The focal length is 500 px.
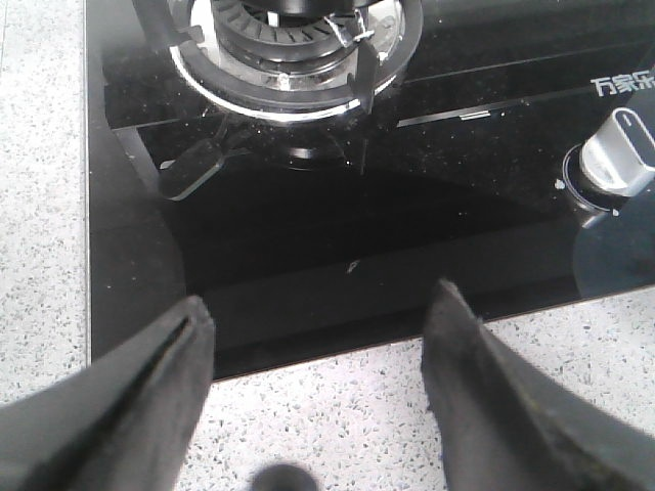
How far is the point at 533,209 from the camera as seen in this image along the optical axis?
309mm

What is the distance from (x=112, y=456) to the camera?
0.228 ft

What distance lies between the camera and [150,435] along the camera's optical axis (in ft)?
0.268

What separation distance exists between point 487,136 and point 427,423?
0.611 ft

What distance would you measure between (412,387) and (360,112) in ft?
0.589

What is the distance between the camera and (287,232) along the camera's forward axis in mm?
299

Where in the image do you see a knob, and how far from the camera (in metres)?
(621, 165), 0.293 metres

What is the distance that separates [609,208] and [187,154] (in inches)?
10.42

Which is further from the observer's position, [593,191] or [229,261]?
[593,191]

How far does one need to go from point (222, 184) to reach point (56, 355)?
130 millimetres

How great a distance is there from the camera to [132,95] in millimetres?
345

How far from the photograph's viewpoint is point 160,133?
1.084ft

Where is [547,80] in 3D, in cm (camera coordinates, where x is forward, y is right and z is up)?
(35.5, 15.3, 10.0)

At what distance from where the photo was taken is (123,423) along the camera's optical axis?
2.82 inches

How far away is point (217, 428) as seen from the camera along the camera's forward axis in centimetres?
25.1

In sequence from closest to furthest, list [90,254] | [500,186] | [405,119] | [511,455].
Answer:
1. [511,455]
2. [90,254]
3. [500,186]
4. [405,119]

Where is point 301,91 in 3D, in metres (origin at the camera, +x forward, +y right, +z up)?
(0.331, -0.018, 0.087)
